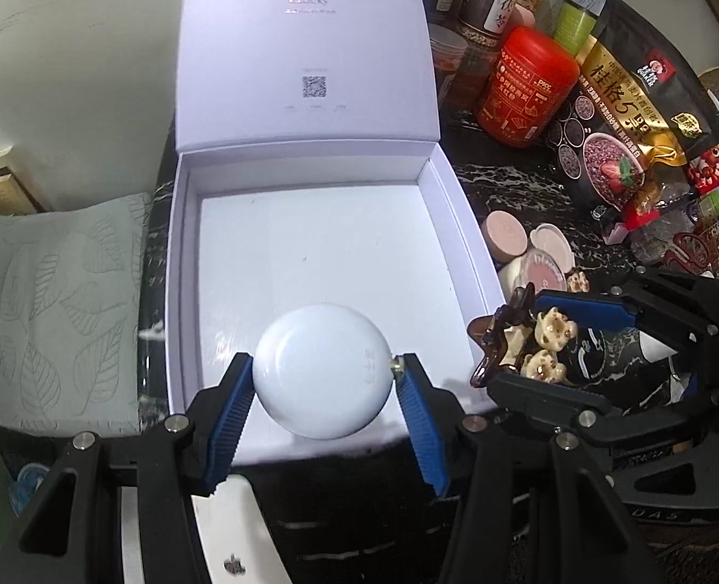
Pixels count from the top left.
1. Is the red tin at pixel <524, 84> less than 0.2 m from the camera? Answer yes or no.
no
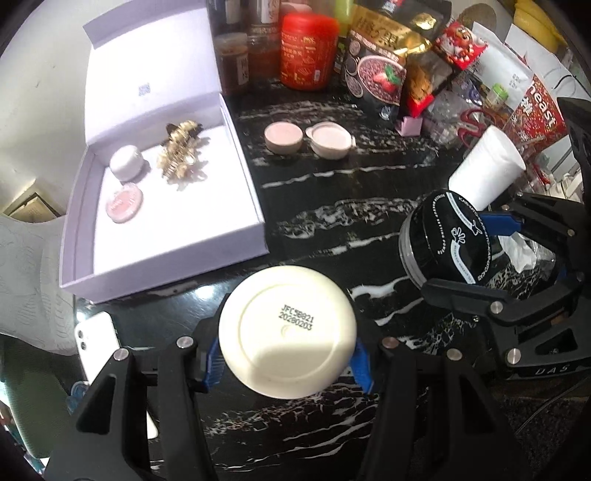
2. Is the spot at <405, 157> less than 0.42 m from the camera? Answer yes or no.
yes
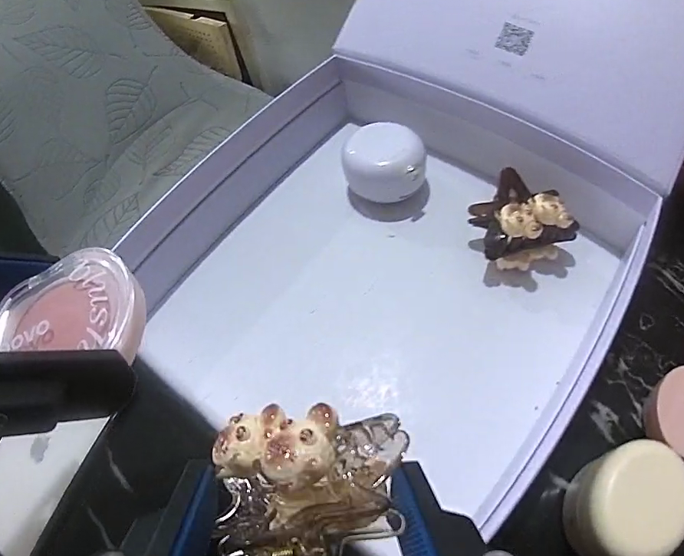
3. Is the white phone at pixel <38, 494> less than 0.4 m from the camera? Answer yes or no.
yes
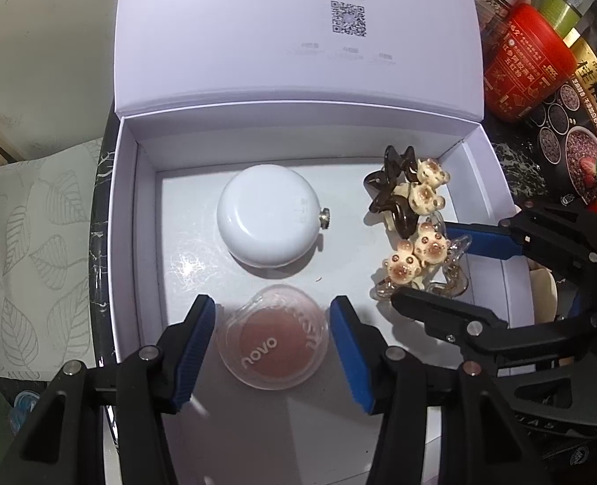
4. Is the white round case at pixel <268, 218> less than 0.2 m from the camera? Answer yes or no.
yes
